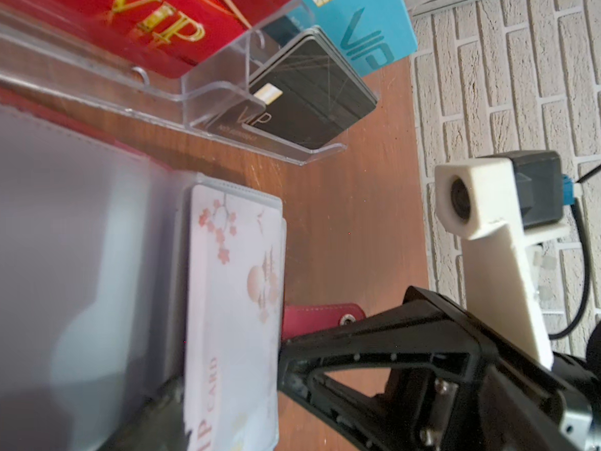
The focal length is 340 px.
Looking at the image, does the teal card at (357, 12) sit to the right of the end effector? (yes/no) Yes
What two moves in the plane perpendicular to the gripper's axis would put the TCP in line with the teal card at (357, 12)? 1.2 centimeters to the right / 8.7 centimeters up
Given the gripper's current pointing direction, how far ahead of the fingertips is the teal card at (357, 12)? Approx. 10.0 centimeters
